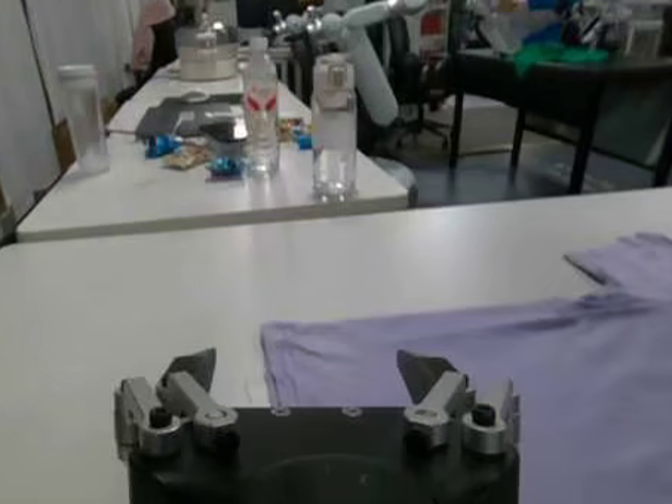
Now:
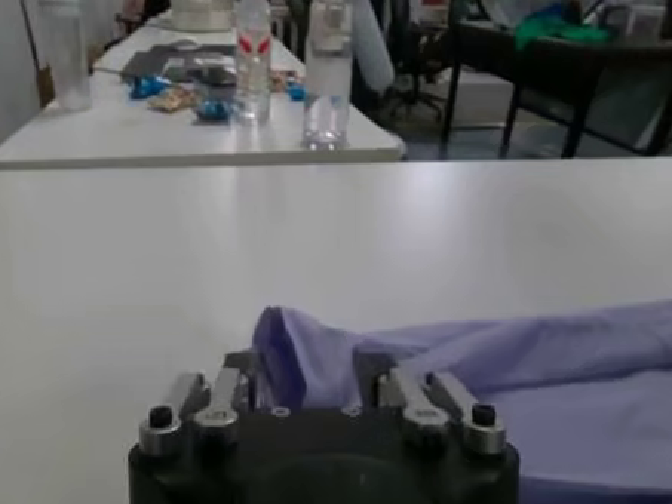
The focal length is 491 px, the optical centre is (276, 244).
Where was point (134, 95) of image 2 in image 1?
[149, 154]
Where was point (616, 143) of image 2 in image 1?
[625, 159]
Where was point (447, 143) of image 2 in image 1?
[455, 169]
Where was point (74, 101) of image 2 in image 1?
[93, 164]
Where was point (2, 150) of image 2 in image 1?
[29, 220]
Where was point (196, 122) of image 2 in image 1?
[210, 179]
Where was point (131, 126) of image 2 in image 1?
[148, 187]
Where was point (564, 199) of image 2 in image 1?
[571, 241]
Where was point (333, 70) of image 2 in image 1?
[339, 125]
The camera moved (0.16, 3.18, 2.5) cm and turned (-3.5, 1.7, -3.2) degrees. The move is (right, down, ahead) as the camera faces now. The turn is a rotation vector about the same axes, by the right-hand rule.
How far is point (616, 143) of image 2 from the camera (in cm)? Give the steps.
In image 1: (625, 159)
Lens distortion: small
With the camera's turn undone = (625, 159) rotated by (3.5, -1.7, 3.2) degrees = (612, 149)
Disparity in y = 149 − 143 = 6 px, too small to triangulate
Depth by eye ≈ 251.7 cm
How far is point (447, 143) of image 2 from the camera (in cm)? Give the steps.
In image 1: (455, 169)
Lens distortion: small
With the camera's turn undone = (455, 169) rotated by (3.5, -1.7, 3.2) degrees = (445, 149)
Disparity in y = 149 − 143 = 6 px, too small to triangulate
Depth by eye ≈ 327.6 cm
